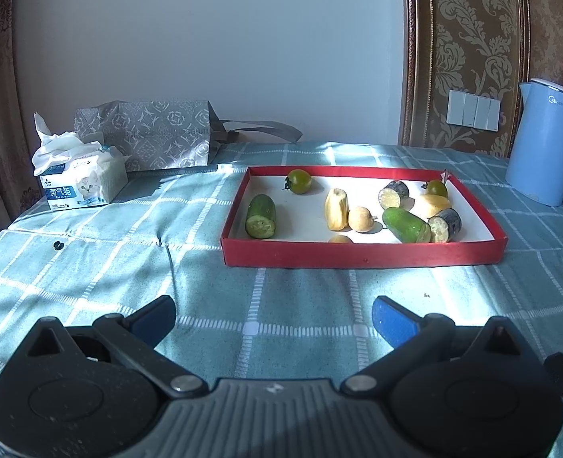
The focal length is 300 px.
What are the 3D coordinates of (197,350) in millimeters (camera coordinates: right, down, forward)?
(-64, 94, 211)

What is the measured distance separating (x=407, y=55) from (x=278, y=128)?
356 mm

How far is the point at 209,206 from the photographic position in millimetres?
397

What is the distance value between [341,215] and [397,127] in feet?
1.56

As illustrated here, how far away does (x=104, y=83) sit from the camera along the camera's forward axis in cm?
70.3

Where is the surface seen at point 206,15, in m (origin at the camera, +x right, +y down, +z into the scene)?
(-0.190, -0.553, 0.609)

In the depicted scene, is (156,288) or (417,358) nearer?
(417,358)

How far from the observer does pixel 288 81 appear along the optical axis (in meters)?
0.70

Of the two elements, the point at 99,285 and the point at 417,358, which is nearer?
the point at 417,358

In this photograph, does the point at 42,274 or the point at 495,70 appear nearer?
the point at 42,274

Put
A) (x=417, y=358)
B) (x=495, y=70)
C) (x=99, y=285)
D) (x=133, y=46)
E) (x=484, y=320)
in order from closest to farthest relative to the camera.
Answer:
(x=417, y=358)
(x=484, y=320)
(x=99, y=285)
(x=495, y=70)
(x=133, y=46)

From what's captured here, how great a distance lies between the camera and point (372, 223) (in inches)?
12.94

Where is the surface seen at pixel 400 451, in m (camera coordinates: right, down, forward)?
(0.022, 0.041, 0.040)

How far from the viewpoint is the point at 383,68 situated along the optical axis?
0.66 metres

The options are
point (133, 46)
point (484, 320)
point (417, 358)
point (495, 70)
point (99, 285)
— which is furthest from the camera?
point (133, 46)

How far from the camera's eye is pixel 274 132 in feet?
2.07

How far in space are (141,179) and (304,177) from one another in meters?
0.30

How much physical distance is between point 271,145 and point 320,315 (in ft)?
1.48

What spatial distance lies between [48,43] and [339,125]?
3.262 feet

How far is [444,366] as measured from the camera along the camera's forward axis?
0.06 m

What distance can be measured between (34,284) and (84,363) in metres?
0.31

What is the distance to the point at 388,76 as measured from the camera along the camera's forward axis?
2.189ft

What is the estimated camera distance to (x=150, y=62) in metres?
0.68
